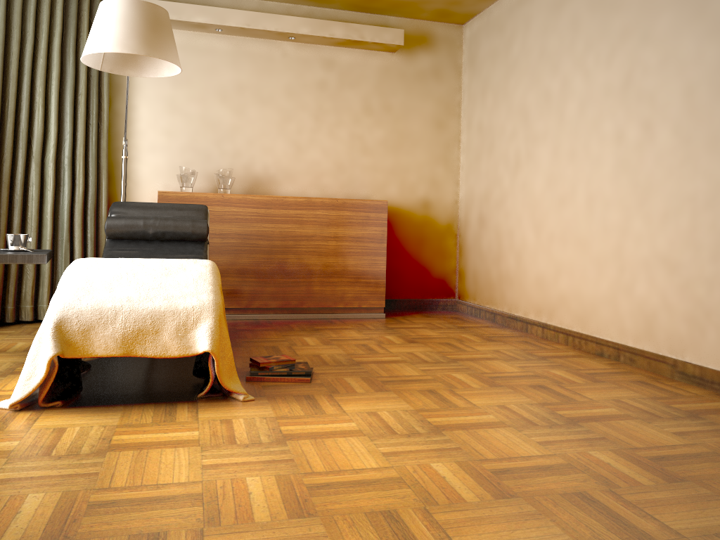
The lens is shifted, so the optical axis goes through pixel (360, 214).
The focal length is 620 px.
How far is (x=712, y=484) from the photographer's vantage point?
1.68 metres

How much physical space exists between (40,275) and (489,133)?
338 cm

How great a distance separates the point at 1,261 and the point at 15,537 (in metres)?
1.67

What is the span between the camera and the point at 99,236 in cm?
437

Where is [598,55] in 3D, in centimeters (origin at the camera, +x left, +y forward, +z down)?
(-138, 359, -92)

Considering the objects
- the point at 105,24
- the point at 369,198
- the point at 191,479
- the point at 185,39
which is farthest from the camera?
the point at 369,198

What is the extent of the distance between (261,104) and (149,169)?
1.00 metres

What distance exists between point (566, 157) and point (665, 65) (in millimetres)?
904

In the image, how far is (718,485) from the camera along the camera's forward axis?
1.68m

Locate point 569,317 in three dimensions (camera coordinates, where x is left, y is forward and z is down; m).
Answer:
(-1.27, 3.77, 0.63)

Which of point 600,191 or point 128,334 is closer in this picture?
point 128,334

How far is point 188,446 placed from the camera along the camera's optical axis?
1.87m

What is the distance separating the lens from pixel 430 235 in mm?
5295

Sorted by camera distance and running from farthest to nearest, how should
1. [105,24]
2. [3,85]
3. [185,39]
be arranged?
[185,39] > [3,85] > [105,24]

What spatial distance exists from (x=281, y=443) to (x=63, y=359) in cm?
100

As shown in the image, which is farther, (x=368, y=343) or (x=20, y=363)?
(x=368, y=343)

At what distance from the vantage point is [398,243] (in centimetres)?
521

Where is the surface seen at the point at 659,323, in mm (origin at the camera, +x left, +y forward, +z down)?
(-1475, 3054, 539)

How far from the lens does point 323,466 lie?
1736mm

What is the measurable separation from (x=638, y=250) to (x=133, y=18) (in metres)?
2.71

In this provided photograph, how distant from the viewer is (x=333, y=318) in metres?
4.62

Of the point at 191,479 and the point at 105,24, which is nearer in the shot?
the point at 191,479

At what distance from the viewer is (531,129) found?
168 inches
